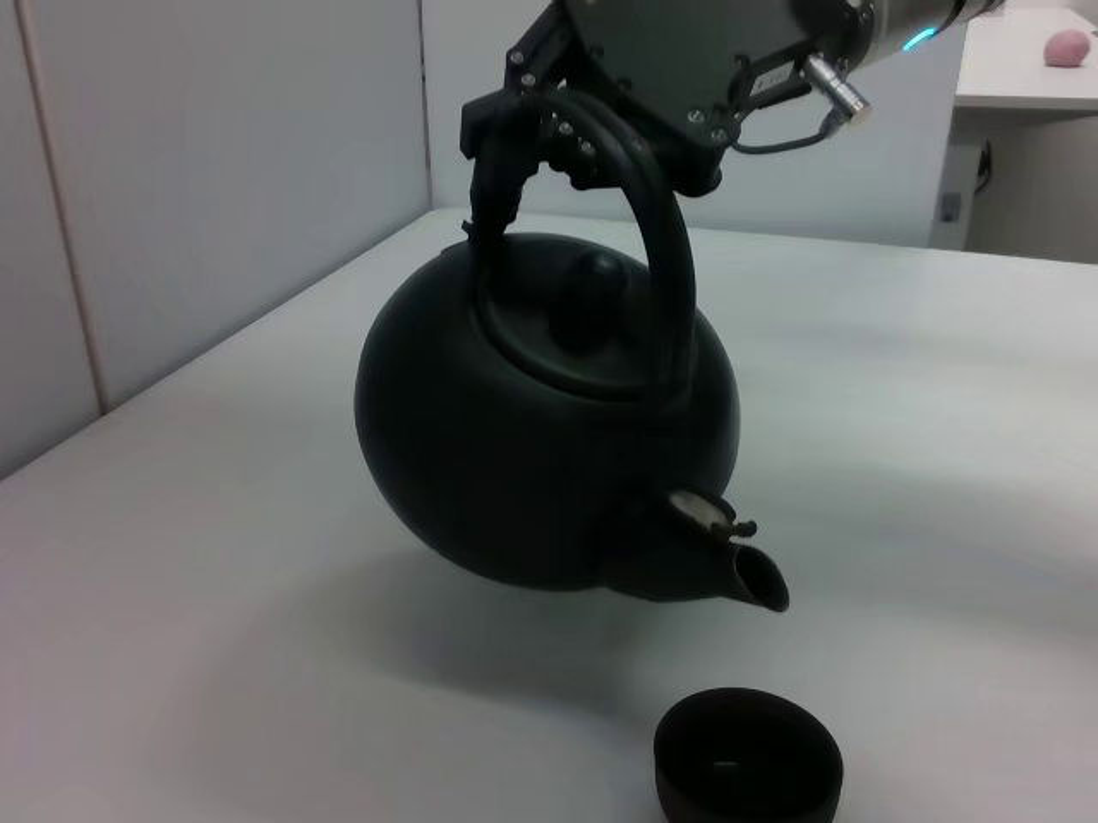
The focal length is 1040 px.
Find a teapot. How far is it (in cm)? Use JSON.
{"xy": [549, 431], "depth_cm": 30.3}
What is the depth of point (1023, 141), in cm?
172.7
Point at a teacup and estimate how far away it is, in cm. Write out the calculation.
Position in the image: (747, 762)
Edges: (654, 755), (841, 755)
Span in pixels = 841 - 654 = 187 px
True span ≈ 5.1 cm
Distance from the camera = focal length × true span / span in pixels = 1040 × 5.1 / 187 = 28.4 cm
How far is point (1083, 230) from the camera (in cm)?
177.1
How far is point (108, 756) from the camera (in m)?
0.33
